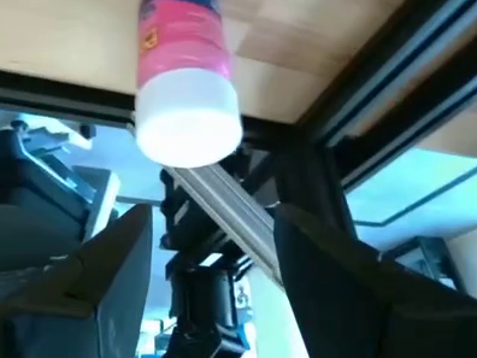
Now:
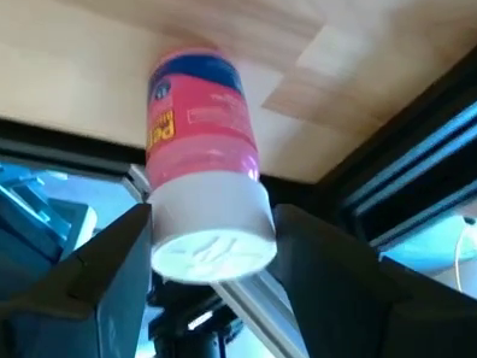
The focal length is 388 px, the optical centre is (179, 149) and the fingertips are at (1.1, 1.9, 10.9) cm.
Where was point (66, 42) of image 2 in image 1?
[69, 6]
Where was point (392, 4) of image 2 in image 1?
out of view
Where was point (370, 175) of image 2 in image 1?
[335, 110]
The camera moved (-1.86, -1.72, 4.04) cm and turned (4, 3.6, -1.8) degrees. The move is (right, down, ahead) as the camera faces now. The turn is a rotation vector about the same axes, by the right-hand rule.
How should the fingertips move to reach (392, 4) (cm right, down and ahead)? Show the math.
Match in image 1: out of view, so can't triangulate
Depth ≈ 13.9 cm
Right of the camera = (x - centre x) * depth / focal length = (392 - 179) * 13.9 / 388 = 7.6 cm
Down from the camera = (y - centre y) * depth / focal length = (4 - 149) * 13.9 / 388 = -5.2 cm
From the fingertips = (right, down, depth) - fingertips = (7.6, -5.2, 13.9) - (1.1, 1.9, 10.9) = (6.5, -7.1, 3.0) cm
Between the fingers? no
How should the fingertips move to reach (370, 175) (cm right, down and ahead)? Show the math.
Match in image 1: (335, 110)
Lens distortion: small
Without the rotation = (335, 110) rotated by (-4, -3.6, 1.8) degrees = (307, 142)
Parallax in x = 307 - 370 = -63 px
Pixels from centre = 307 - 179 = 128 px
Depth = (focal length * move right - pixels from centre * move ahead) / parallax = (388 * (-1.86) - 128 * 4.04) / (-63) = (-721.68 - 517.12) / (-63) = -1238.8 / (-63) = 19.7 cm
Right of the camera = (x - centre x) * depth / focal length = (370 - 179) * 19.7 / 388 = 9.7 cm
Down from the camera = (y - centre y) * depth / focal length = (175 - 149) * 19.7 / 388 = 1.3 cm
From the fingertips = (right, down, depth) - fingertips = (9.7, 1.3, 19.7) - (1.1, 1.9, 10.9) = (8.6, -0.6, 8.8) cm
Between the fingers? no
